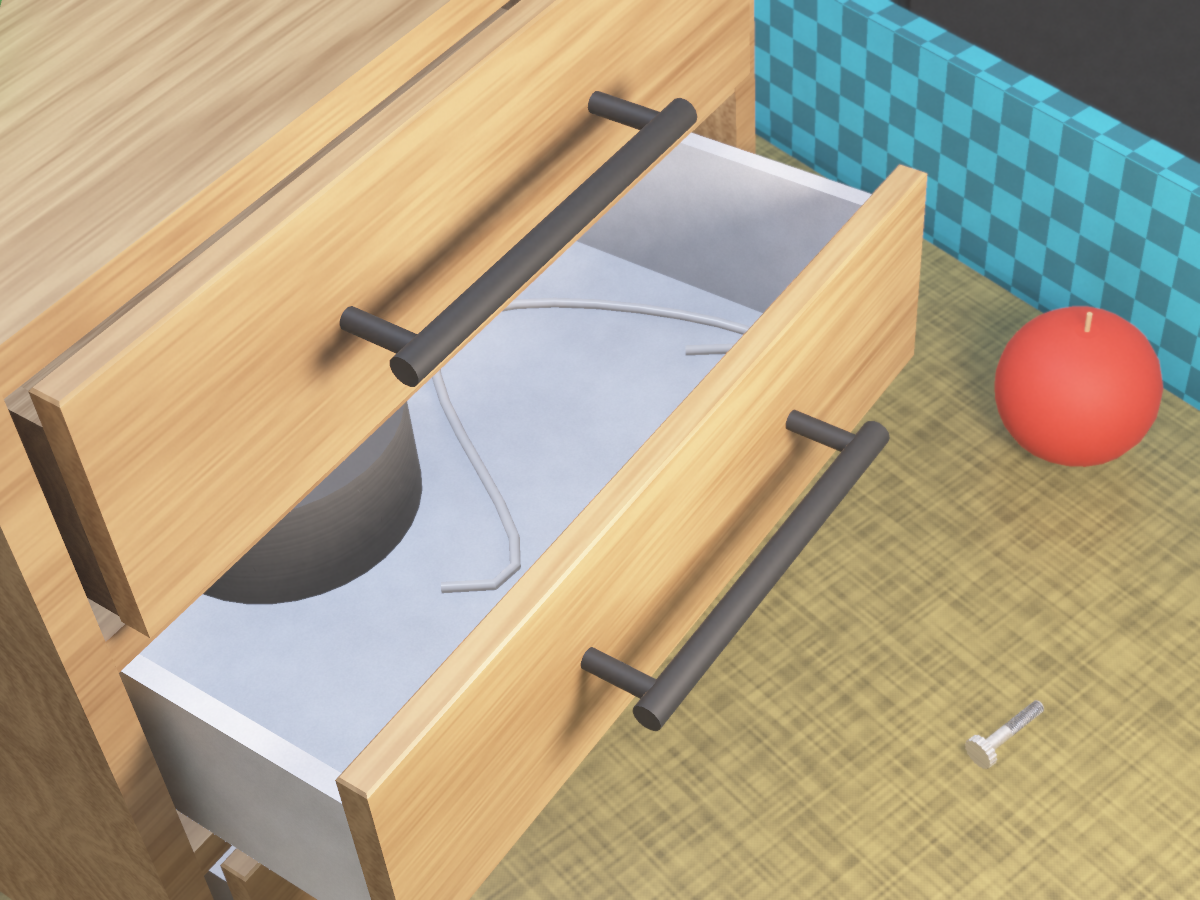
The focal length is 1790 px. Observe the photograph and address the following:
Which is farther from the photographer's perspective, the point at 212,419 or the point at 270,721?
the point at 270,721

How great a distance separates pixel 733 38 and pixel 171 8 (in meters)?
0.22

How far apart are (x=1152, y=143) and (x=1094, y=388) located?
14.3cm

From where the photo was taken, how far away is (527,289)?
0.79 metres

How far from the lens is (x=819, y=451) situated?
69.7cm

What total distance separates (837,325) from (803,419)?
0.127ft

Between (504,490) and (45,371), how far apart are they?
18.6 cm

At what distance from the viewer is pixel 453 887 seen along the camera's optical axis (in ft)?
1.86

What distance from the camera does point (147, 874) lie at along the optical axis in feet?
1.96

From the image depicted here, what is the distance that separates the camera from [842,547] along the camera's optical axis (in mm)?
847

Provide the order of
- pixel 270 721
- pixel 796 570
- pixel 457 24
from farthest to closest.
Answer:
pixel 796 570 > pixel 270 721 > pixel 457 24

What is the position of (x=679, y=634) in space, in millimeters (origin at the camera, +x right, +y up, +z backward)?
(29, -67, -647)

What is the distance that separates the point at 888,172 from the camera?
40.63 inches

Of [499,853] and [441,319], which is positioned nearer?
[441,319]

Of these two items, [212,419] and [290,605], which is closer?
[212,419]

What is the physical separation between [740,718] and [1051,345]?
0.751 ft

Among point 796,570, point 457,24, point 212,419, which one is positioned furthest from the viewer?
point 796,570

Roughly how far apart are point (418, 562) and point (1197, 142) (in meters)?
1.67

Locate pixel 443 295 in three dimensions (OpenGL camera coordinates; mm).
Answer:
(-51, 50, -581)

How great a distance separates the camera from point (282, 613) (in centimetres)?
67.1

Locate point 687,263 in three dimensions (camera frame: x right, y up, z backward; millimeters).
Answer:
(38, 81, -780)

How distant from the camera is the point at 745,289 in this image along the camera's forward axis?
2.521ft

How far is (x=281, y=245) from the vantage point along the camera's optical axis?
1.652 feet
